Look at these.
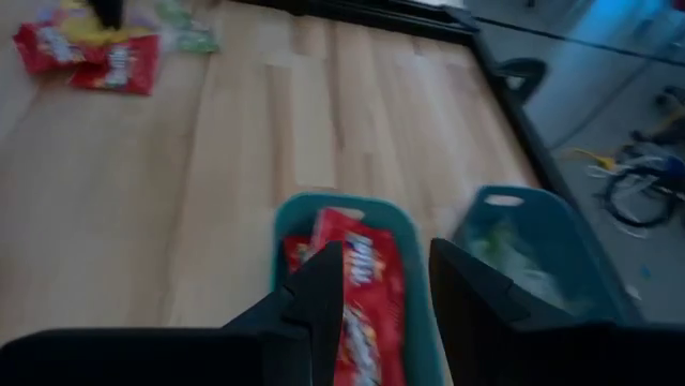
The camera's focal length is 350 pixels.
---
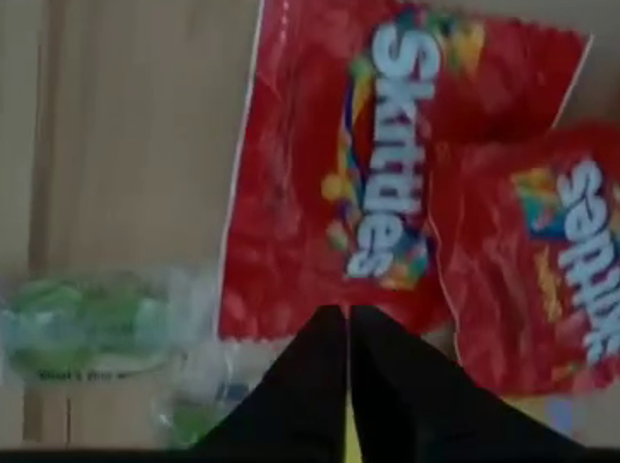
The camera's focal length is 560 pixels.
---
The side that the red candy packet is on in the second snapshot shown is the right.
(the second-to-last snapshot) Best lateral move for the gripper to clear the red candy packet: right.
